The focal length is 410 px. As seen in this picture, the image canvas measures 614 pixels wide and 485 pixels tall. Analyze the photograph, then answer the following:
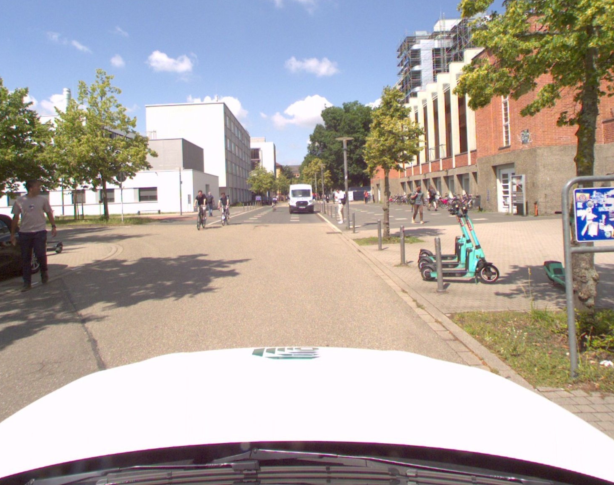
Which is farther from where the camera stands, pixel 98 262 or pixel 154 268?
pixel 98 262

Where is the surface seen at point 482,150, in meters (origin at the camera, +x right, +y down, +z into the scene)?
(10.03, -5.30, 23.79)

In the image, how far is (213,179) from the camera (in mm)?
52545

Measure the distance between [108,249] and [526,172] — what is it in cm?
1815

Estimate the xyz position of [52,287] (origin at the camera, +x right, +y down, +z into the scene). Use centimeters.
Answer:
(-434, 75, 681)

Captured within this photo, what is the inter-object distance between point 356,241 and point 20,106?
22.9 metres

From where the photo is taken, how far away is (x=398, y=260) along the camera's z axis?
888cm

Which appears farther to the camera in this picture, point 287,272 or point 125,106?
point 125,106

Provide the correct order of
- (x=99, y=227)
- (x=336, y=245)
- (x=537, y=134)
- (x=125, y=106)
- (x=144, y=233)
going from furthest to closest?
(x=125, y=106), (x=99, y=227), (x=537, y=134), (x=144, y=233), (x=336, y=245)

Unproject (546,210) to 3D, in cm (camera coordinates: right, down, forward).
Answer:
(1055, -148, 1887)

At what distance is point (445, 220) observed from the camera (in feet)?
61.1

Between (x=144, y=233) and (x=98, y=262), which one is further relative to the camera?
(x=144, y=233)

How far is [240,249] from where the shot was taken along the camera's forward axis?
11273mm

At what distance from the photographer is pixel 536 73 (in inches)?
194

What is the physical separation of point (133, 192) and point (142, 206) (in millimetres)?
1750

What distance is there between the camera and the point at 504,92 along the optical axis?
525 cm

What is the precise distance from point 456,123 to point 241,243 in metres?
26.2

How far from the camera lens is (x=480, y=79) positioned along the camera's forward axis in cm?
514

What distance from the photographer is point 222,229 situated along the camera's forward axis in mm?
18110

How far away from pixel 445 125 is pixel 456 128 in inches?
110

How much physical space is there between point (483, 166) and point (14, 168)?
27.8 meters

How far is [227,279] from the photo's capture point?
747cm

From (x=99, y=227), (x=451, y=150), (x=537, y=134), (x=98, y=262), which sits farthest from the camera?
(x=451, y=150)
